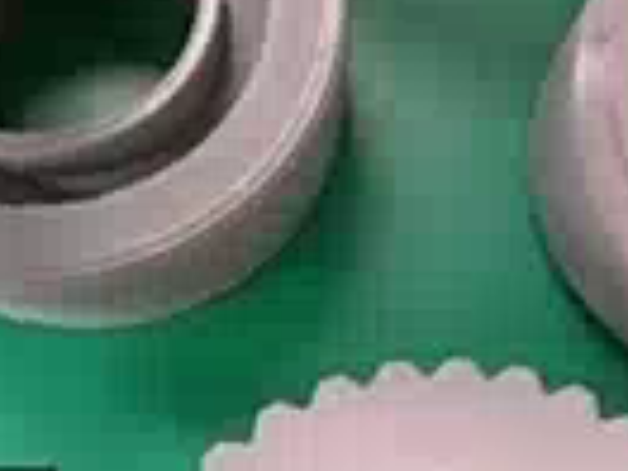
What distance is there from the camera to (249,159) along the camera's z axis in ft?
0.558

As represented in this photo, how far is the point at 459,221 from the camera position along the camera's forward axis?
0.220 meters

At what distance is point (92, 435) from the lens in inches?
8.43

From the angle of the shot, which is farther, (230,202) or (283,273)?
(283,273)

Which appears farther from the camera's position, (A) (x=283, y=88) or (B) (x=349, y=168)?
(B) (x=349, y=168)

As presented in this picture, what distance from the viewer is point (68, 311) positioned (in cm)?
19.5

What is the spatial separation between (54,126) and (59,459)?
68 millimetres

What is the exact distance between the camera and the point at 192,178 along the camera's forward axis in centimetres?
17.0

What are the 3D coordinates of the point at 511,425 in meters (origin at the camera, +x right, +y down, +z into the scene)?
(0.032, 0.030, 0.161)

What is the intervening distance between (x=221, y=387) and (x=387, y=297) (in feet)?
0.125

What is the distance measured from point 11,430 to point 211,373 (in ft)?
0.129

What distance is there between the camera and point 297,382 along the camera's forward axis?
0.703 ft

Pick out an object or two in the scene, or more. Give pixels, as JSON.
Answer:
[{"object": "double-walled ring", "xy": [287, 59]}]

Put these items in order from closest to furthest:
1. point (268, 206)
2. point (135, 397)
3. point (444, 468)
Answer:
point (444, 468), point (268, 206), point (135, 397)

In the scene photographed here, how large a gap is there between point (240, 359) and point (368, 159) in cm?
5.0

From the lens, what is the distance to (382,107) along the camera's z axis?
22.5 cm

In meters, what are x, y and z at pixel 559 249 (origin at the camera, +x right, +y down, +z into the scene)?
(0.050, 0.003, 0.206)

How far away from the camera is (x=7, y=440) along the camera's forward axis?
0.705 feet
